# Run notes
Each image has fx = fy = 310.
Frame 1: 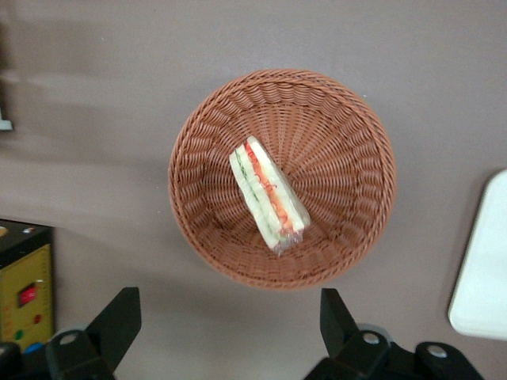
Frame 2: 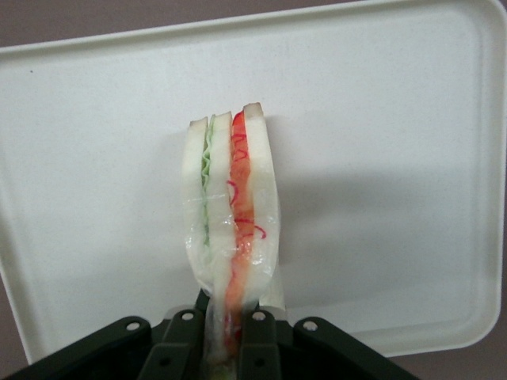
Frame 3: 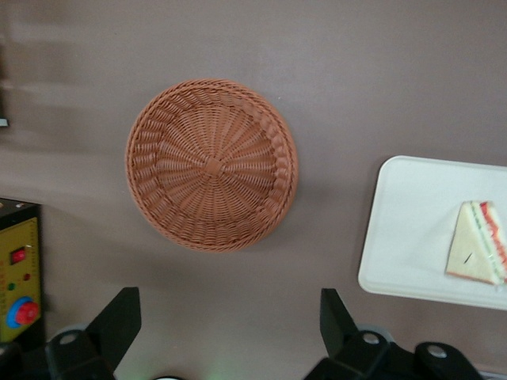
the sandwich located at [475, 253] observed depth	56.7 cm
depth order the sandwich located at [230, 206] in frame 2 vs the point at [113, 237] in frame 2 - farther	the point at [113, 237] in frame 2
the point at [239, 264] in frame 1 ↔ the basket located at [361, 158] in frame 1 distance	22.5 cm
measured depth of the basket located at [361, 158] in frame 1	41.6 cm
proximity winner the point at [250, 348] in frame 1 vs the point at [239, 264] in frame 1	the point at [239, 264] in frame 1
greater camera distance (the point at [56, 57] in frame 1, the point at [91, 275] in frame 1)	the point at [91, 275] in frame 1
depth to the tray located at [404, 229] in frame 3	56.7 cm
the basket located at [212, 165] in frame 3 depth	55.2 cm
